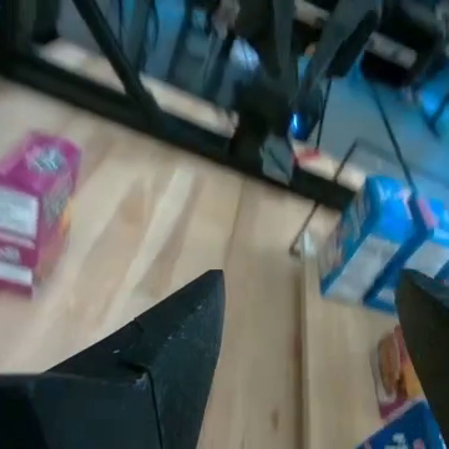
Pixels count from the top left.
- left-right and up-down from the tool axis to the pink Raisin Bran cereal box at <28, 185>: left 7.4 in, down 0.8 in
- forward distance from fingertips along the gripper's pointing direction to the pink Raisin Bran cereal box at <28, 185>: 7.0 in
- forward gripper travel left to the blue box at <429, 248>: 10.7 in
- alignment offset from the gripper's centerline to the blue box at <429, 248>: right 5.3 in, down 4.4 in
